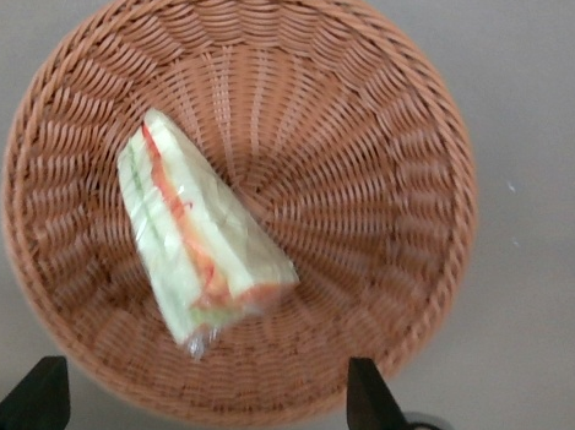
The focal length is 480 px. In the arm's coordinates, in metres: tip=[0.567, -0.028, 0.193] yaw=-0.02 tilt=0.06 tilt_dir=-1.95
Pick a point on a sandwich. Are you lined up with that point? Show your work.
Sandwich: pixel (200, 237)
Going straight down, the gripper lands at: (223, 292)
Error right in the picture ≈ -0.013 m
Error up in the picture ≈ 0.022 m
Picture right, in the arm's axes = (cos(yaw), sin(yaw)) = (cos(-0.02), sin(-0.02)) = (1.000, -0.020)
Picture up, in the arm's axes = (-sin(yaw), cos(yaw)) = (0.020, 1.000)
Move = error right × picture right + error up × picture up = -0.013 × (1.000, -0.020) + 0.022 × (0.020, 1.000) = (-0.013, 0.022) m
Goal = tip + move = (0.567, -0.028) + (-0.013, 0.022) = (0.554, -0.006) m
Length of the move = √((-0.013)² + 0.022²) = 0.026 m
Lined up (within 0.02 m)? 0.026 ≥ 0.02, so no
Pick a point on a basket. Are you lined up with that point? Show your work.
Basket: pixel (342, 156)
Going straight down, the gripper lands at: (223, 292)
Error right in the picture ≈ 0.074 m
Error up in the picture ≈ 0.052 m
Picture right, in the arm's axes = (cos(yaw), sin(yaw)) = (cos(-0.02), sin(-0.02)) = (1.000, -0.020)
Picture up, in the arm's axes = (-sin(yaw), cos(yaw)) = (0.020, 1.000)
Move = error right × picture right + error up × picture up = 0.074 × (1.000, -0.020) + 0.052 × (0.020, 1.000) = (0.075, 0.051) m
Goal = tip + move = (0.567, -0.028) + (0.075, 0.051) = (0.642, 0.023) m
Length of the move = √(0.075² + 0.051²) = 0.091 m
Lined up (within 0.02 m)? 0.091 ≥ 0.02, so no
